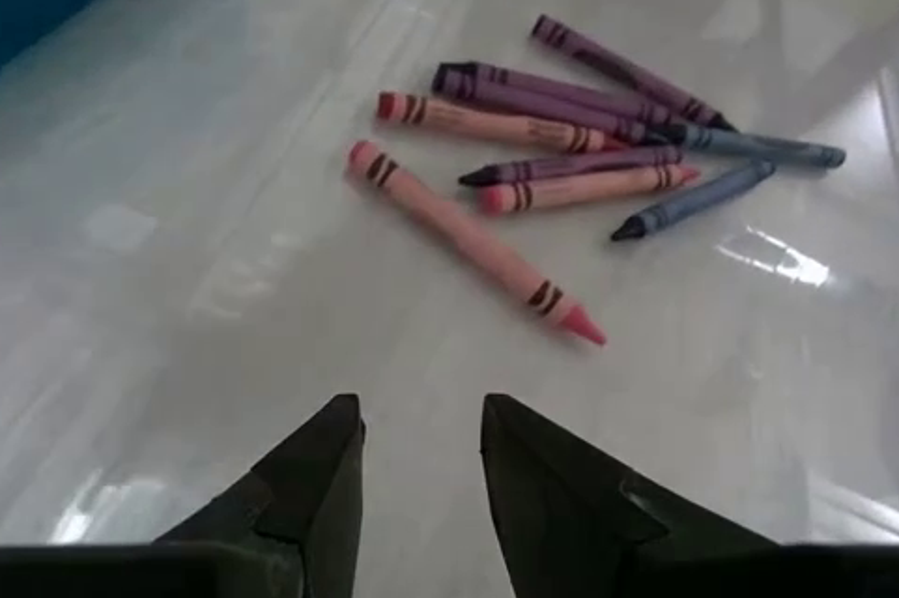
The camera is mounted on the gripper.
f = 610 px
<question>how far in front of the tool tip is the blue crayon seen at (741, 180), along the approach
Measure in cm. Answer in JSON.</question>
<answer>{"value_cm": 13.3}</answer>
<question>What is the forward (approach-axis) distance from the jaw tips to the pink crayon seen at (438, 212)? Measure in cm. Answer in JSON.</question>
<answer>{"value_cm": 8.1}</answer>
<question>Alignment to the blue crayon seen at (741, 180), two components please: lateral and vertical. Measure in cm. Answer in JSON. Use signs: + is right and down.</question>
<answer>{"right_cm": 13.0, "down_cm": -2.8}</answer>
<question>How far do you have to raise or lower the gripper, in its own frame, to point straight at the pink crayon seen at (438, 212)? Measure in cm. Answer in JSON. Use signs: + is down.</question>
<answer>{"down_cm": -2.5}</answer>
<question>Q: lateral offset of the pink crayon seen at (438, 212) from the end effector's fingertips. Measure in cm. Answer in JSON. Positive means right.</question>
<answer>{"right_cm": 1.1}</answer>
